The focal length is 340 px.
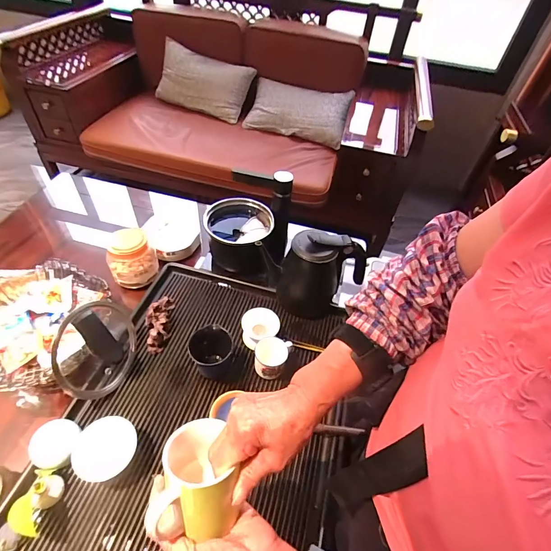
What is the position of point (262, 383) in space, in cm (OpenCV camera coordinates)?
(-2.6, 21.5, 67.4)

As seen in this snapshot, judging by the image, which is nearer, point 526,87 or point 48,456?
point 48,456

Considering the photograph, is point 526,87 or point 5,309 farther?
point 526,87

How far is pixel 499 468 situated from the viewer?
0.18 metres

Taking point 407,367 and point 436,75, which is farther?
point 436,75

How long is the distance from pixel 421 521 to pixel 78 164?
69.68 inches

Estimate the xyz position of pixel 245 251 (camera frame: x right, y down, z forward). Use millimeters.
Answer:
(-79, -62, 873)

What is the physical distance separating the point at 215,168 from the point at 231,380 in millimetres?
1037

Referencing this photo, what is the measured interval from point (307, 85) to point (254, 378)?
141.8 cm

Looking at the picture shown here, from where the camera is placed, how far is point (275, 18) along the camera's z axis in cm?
154.1

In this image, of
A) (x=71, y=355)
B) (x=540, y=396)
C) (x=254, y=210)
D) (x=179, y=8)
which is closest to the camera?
(x=540, y=396)

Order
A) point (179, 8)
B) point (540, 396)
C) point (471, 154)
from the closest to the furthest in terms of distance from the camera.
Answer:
point (540, 396), point (179, 8), point (471, 154)

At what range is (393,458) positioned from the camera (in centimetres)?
28.8

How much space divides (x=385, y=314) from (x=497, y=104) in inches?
69.71

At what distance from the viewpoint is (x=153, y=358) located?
68.5 centimetres

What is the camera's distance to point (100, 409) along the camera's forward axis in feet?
1.98

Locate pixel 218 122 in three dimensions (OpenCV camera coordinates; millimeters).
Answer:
(-261, -707, 1563)

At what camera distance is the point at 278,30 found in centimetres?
150.5

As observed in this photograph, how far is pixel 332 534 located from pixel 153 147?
144.4 cm

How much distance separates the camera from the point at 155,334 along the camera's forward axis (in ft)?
2.24

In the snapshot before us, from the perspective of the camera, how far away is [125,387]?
2.102ft

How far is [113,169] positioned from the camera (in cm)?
155.1

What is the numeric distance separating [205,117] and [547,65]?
5.091 ft
